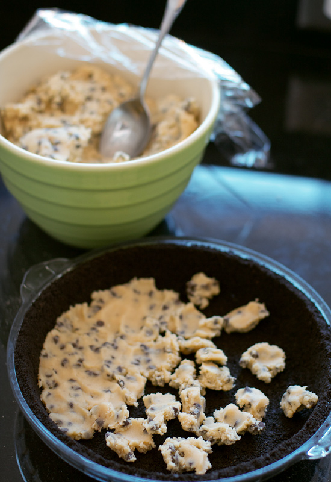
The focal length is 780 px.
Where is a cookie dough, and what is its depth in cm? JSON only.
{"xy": [186, 454], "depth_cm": 54.2}
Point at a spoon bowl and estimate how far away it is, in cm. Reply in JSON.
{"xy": [127, 129], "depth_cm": 68.0}
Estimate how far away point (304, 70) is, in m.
0.894
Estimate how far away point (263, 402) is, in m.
0.574
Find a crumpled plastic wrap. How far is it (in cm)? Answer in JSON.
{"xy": [197, 61], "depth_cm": 69.9}
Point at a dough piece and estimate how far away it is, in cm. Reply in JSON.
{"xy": [107, 356], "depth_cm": 60.3}
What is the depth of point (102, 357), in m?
0.602
